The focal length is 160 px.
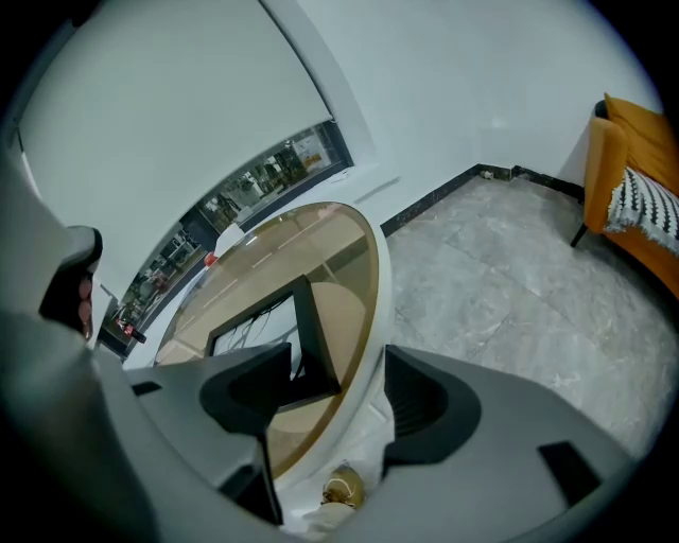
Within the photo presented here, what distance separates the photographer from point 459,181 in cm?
91.9

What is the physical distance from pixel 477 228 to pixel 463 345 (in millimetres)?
599

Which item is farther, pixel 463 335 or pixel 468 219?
pixel 468 219

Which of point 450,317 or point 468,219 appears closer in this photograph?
point 450,317

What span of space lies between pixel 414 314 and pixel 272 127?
3.222 ft

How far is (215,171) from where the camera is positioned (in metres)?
0.551

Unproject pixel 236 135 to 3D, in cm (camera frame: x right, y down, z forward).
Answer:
(-44.9, -58.7, 51.0)

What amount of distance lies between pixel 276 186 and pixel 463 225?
107.2 cm

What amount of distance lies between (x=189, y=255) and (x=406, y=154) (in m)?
1.377

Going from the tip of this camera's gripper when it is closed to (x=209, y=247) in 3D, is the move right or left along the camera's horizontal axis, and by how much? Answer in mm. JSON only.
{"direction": "left", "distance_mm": 703}

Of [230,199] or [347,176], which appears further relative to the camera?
[230,199]

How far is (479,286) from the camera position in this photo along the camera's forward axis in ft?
1.564

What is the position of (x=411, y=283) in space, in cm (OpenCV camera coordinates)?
(29.6, 6.0, 62.2)

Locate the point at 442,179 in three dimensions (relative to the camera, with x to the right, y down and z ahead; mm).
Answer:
(666, -570, 843)

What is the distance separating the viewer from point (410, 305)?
0.559 meters

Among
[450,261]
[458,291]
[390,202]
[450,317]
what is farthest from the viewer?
[390,202]

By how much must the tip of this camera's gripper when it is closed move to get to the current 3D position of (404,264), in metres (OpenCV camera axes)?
(0.310, -0.073, 0.596)

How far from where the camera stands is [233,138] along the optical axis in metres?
0.514

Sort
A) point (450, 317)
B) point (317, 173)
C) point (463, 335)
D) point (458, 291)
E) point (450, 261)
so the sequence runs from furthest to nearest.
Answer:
point (317, 173)
point (450, 261)
point (458, 291)
point (450, 317)
point (463, 335)

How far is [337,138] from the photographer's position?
2.429 feet

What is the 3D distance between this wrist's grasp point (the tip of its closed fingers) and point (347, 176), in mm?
774

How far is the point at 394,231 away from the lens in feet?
2.933

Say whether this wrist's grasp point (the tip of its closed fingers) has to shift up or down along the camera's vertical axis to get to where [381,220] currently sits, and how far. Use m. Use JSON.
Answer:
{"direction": "up", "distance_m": 0.313}

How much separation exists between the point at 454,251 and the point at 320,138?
97.0 cm

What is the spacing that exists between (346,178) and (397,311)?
2.037ft

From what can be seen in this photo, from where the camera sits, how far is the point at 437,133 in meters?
0.652

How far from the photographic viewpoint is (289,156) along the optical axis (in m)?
0.806
